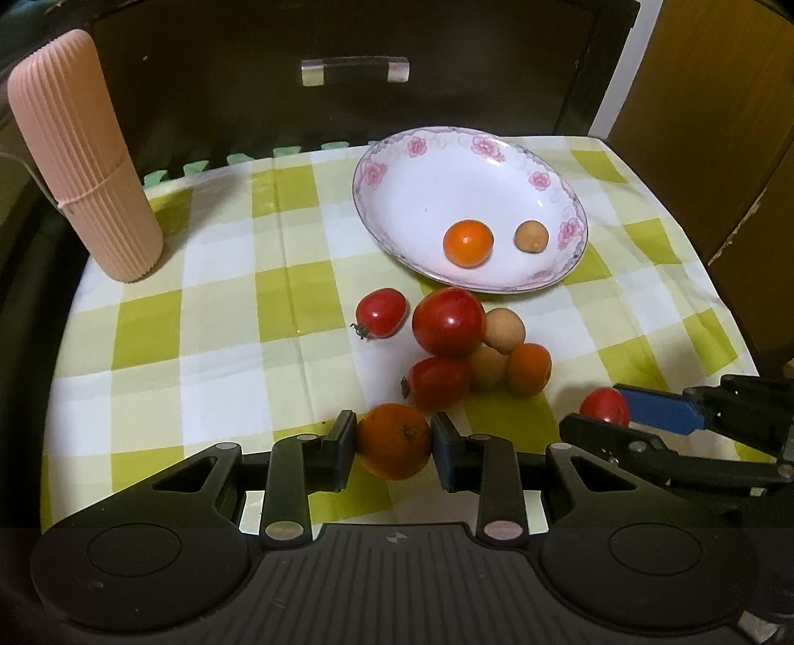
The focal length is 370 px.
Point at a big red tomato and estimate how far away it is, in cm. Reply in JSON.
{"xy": [447, 321], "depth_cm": 19.7}
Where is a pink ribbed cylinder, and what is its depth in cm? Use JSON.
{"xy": [98, 168], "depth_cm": 14.1}
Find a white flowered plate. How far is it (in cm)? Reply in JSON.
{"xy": [417, 182], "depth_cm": 28.4}
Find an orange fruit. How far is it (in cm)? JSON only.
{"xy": [392, 437], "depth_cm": 13.2}
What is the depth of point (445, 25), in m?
0.225
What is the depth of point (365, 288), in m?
0.242
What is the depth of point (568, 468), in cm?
7.8
